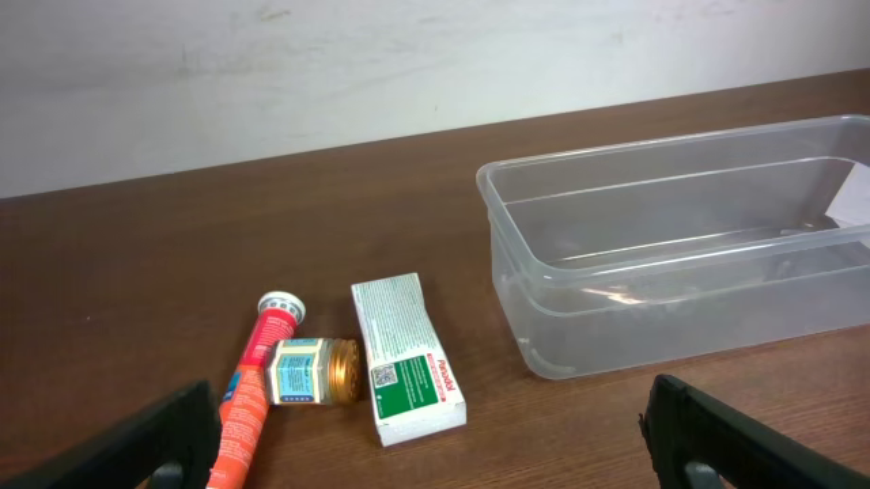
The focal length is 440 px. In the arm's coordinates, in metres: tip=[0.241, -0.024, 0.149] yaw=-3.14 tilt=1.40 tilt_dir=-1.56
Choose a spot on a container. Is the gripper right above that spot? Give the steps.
Container: pixel (623, 250)
Spot straight below the gripper: below the image
Gap right in the image ≈ 0.149 m
Gap up in the image ≈ 0.248 m
Image right, in the arm's axes = (cos(yaw), sin(yaw)) = (cos(-3.14), sin(-3.14)) = (-1.000, -0.002)
Image up, in the arm's axes = (-sin(yaw), cos(yaw)) = (0.002, -1.000)
Move = gap right × image right + gap up × image up = 0.149 × (-1.000, -0.002) + 0.248 × (0.002, -1.000) = (-0.149, -0.248) m
Goal = tip + move = (0.241, -0.024) + (-0.149, -0.248) = (0.092, -0.272) m
Length of the move = √((-0.149)² + (-0.248)²) = 0.289 m
Lined up (within 0.02 m)? 0.289 ≥ 0.02, so no
